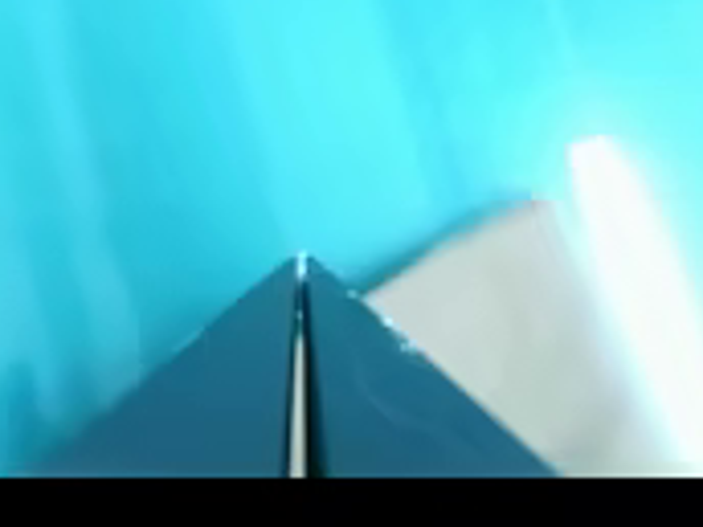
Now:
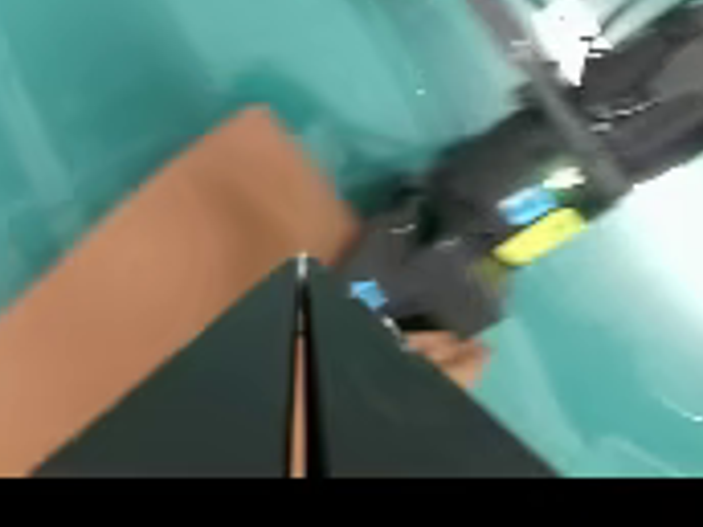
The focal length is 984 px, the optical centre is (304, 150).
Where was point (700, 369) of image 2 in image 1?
out of view
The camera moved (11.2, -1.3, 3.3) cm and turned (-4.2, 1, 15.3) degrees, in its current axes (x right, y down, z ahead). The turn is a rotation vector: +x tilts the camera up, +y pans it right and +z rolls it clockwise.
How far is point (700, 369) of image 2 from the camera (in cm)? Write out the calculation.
Same point in image 1: out of view, so can't triangulate
Depth ≈ 54.6 cm
